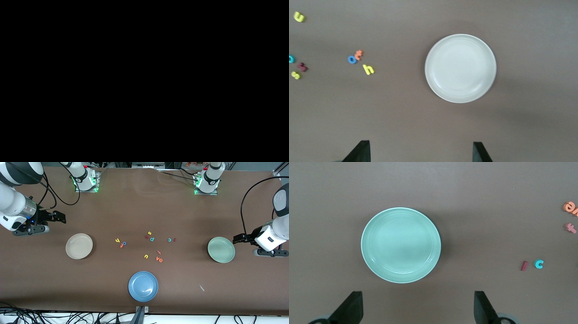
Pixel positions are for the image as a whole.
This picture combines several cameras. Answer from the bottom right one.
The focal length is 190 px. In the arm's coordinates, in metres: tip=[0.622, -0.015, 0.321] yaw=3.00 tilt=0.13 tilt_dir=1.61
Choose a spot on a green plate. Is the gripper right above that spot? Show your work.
Green plate: pixel (401, 244)
Spot straight below the gripper: (423, 221)
Error right in the picture ~ -0.059 m
Error up in the picture ~ -0.061 m
Picture right, in the arm's axes = (cos(yaw), sin(yaw)) = (cos(3.00), sin(3.00)) = (-0.990, 0.141)
Picture up, in the arm's axes = (-sin(yaw), cos(yaw)) = (-0.141, -0.990)
Move = error right * picture right + error up * picture up = -0.059 * (-0.990, 0.141) + (-0.061) * (-0.141, -0.990) = (0.067, 0.052) m
Goal = tip + move = (0.622, -0.015) + (0.067, 0.052) = (0.689, 0.037) m
Distance to move = sqrt(0.067**2 + 0.052**2) = 0.085 m
Lined up (within 0.02 m)? 0.085 >= 0.02, so no
